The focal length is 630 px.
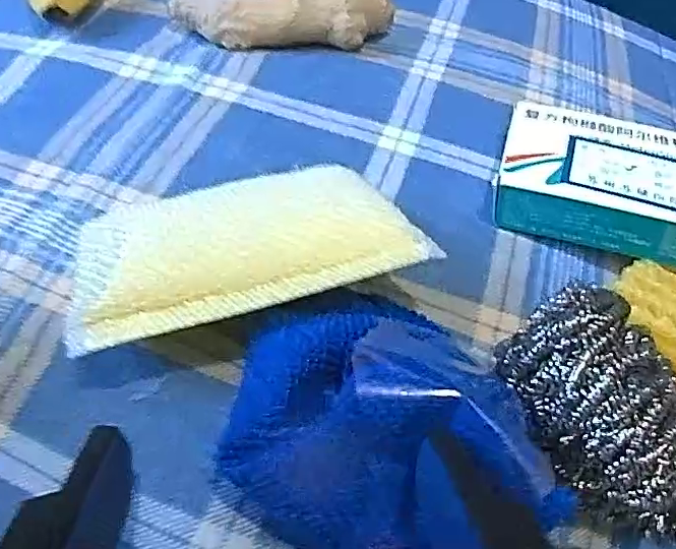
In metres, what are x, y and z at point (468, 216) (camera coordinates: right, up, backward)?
(0.043, 0.019, -0.202)

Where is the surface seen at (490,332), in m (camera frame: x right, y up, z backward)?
(0.044, -0.017, -0.175)

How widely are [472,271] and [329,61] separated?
11.2cm

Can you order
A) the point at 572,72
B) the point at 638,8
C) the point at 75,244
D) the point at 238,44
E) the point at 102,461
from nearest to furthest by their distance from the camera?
the point at 102,461, the point at 75,244, the point at 238,44, the point at 572,72, the point at 638,8

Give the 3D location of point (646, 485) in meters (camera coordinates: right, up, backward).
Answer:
(0.072, -0.048, -0.126)

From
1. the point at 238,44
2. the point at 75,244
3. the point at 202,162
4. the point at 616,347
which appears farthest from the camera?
the point at 238,44

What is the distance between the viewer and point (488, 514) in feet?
0.29

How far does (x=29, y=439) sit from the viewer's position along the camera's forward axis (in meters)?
0.14

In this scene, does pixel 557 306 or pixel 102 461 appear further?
pixel 557 306

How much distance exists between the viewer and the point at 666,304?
0.16 m

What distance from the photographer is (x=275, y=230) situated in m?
0.15

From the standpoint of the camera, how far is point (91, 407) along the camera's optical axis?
14.5 centimetres

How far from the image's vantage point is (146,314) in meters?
0.14

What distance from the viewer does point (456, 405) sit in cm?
12.0

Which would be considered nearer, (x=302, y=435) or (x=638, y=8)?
(x=302, y=435)

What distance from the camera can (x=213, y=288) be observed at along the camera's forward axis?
140 millimetres

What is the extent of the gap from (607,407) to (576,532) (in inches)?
1.55

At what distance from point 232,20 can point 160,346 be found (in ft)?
0.47

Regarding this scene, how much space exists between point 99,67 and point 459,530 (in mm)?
217

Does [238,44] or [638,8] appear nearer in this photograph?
[238,44]

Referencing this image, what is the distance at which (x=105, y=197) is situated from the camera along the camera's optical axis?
186mm

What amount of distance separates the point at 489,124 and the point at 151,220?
0.14m

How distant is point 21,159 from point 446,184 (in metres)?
0.15
